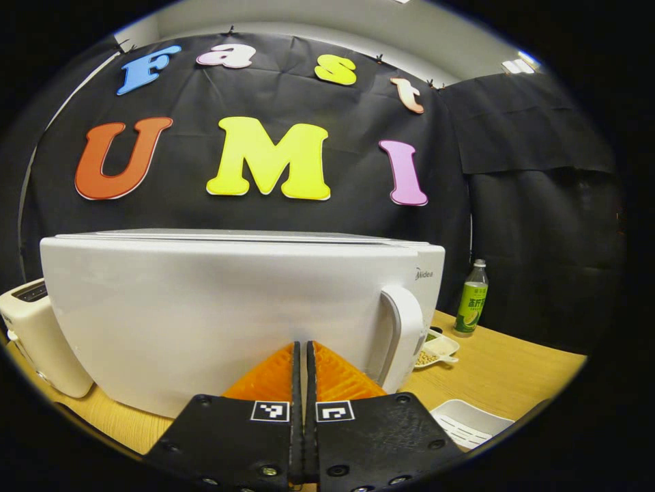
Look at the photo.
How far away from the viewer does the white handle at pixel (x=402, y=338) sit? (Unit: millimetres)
It's about 130 millimetres away.
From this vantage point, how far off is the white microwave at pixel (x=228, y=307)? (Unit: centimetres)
It's about 12.1 centimetres away.
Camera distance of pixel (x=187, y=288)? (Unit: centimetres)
Depth: 11.1 centimetres.
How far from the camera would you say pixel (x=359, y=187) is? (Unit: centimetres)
Roughly 65.3 centimetres.
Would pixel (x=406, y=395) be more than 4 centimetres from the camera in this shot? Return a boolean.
True
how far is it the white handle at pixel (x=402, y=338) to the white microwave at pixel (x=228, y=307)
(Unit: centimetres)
Around 11.7 centimetres, point to point.
